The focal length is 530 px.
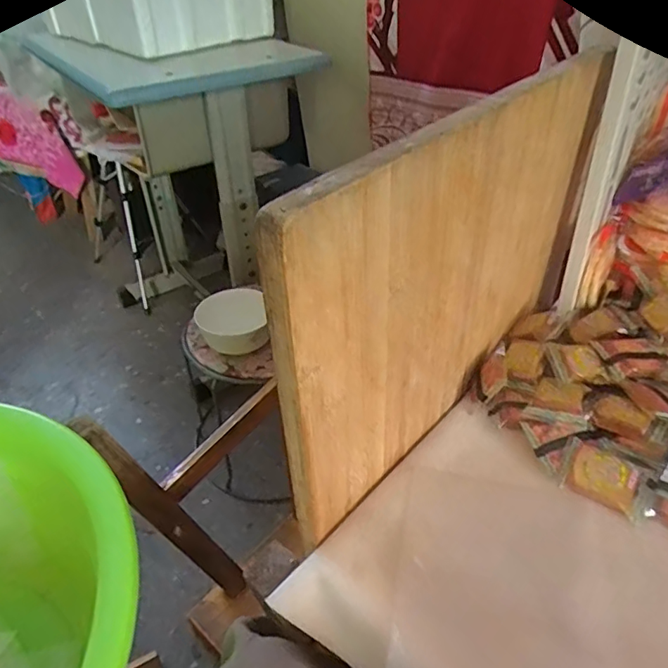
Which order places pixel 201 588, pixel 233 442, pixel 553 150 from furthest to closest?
pixel 201 588, pixel 233 442, pixel 553 150

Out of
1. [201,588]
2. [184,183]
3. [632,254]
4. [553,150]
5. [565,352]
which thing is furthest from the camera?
[184,183]

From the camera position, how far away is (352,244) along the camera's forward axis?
288 mm

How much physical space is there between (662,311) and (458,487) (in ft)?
0.92

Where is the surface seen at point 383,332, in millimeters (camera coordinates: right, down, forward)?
(33, -1, 355)

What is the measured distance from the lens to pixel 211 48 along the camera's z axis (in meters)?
0.90

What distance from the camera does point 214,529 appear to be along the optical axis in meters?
0.96

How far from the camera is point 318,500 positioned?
0.38 m

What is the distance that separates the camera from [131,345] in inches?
50.63

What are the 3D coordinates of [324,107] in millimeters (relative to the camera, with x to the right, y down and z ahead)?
(-22, -533, 1244)

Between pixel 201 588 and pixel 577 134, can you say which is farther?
pixel 201 588

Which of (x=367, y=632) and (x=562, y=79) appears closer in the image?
(x=367, y=632)

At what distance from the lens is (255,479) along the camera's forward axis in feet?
3.26

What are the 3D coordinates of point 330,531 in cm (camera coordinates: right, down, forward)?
(-0.3, 15.5, 41.4)

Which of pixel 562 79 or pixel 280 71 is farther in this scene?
pixel 280 71

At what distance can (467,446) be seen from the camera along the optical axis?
466 mm

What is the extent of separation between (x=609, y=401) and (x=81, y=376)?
1090 mm

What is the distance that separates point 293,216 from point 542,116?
27.4 cm

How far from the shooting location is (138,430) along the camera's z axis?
109.8 cm

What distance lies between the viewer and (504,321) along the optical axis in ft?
1.78

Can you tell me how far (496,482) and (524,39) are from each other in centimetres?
62.8

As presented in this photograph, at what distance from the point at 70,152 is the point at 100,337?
27.47 inches

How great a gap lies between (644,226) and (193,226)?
1.19 meters
